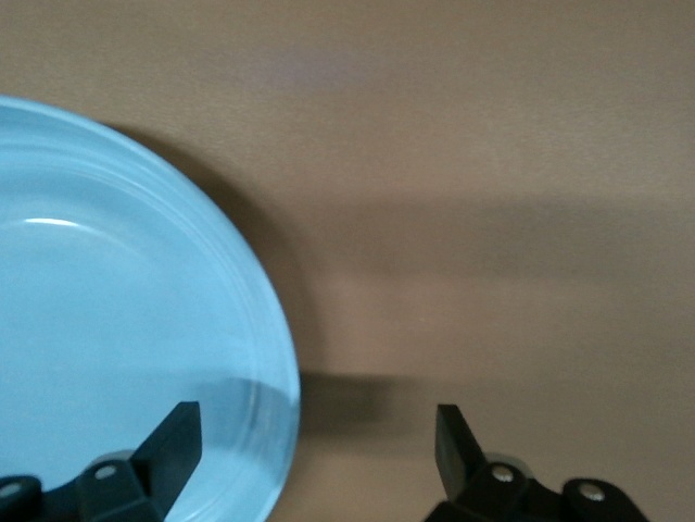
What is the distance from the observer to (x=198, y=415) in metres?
0.148

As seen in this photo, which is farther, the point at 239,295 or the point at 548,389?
the point at 548,389

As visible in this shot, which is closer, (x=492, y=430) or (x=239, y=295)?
(x=239, y=295)

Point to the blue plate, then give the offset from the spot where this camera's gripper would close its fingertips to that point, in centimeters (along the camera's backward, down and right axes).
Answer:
(121, 359), offset (0.4, -2.3, -7.7)

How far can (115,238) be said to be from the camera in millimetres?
151

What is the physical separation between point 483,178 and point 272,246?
0.082 meters

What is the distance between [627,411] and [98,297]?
0.703 feet

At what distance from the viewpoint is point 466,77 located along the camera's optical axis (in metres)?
0.148

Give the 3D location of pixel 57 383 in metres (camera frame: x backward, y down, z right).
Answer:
(-0.161, 0.047, -0.114)

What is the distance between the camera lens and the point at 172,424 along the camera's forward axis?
0.131 metres

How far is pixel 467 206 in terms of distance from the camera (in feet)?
0.511

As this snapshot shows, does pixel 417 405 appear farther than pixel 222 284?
Yes

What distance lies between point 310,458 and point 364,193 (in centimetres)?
11.2

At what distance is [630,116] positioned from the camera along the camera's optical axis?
5.91 inches

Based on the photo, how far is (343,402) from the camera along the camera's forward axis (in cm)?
17.1

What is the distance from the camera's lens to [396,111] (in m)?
0.150

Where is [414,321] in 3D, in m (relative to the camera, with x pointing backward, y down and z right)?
(-0.164, 0.023, 0.025)

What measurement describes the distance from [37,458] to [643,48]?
0.275 m
